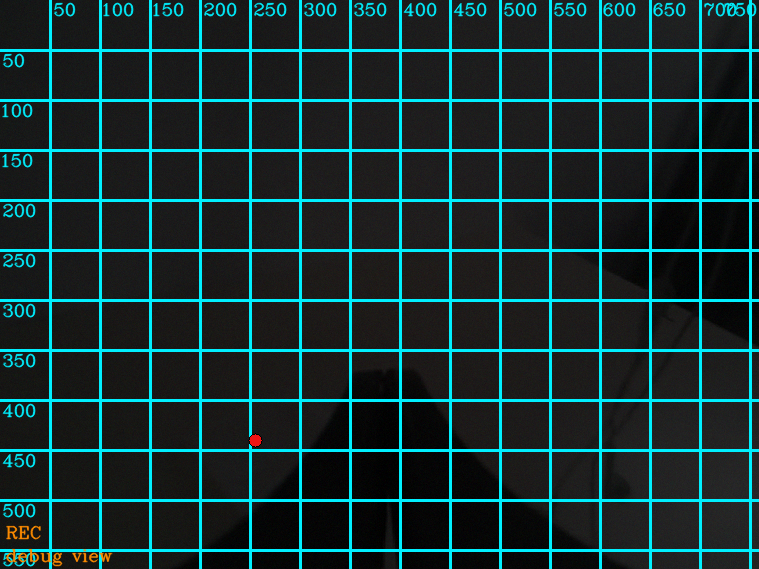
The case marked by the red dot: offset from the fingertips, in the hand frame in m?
0.105 m to the left, then 0.247 m down, then 0.311 m forward

